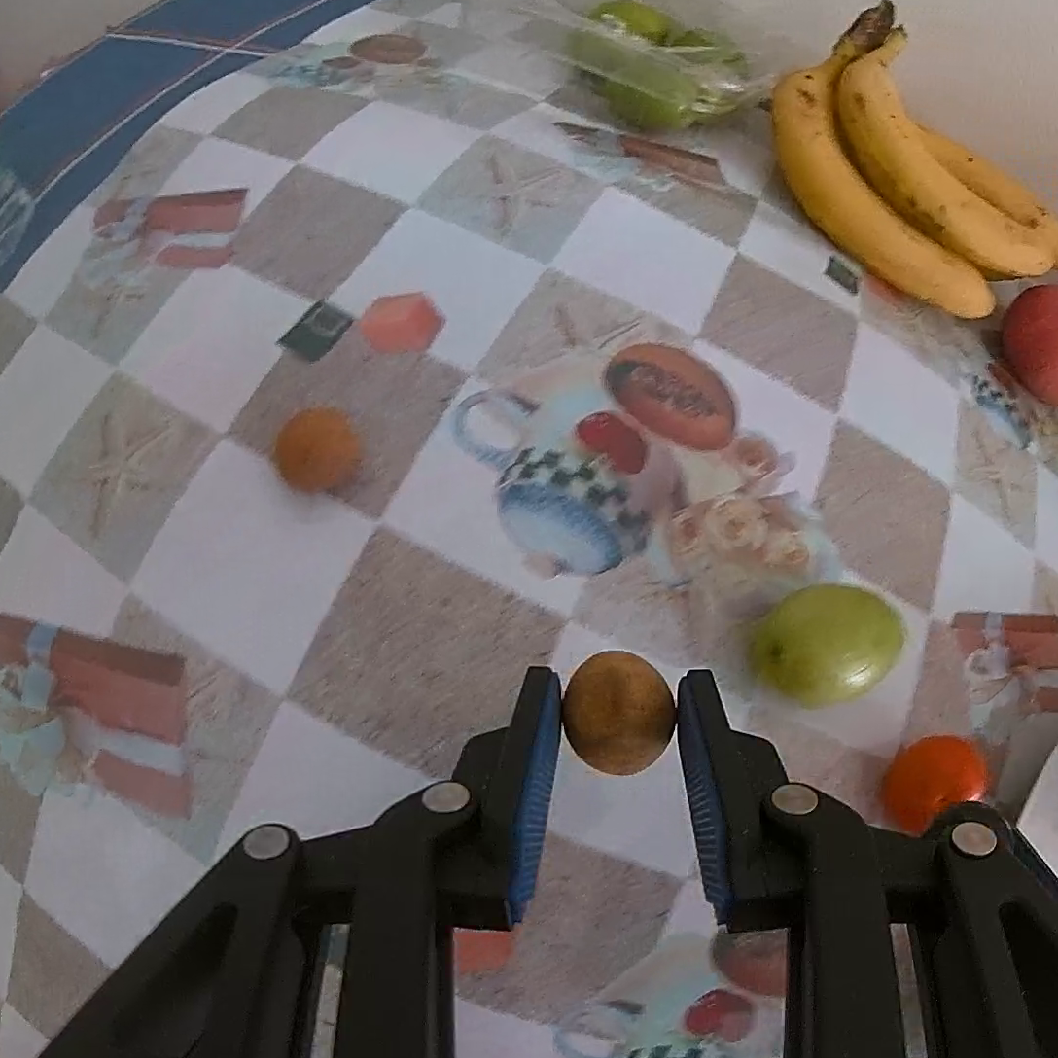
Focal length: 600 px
If the arm picks up objects in order from the left of the image to the right, which does it grab first, the small brown fruit located at (619, 710) or the green fruit located at (830, 640)?
=> the small brown fruit
To widen the gap between the green fruit located at (830, 640) and the small brown fruit located at (619, 710) by nudging only the small brown fruit located at (619, 710), which side of the small brown fruit located at (619, 710) do you touch, left or right, in the camera's view?
=> right
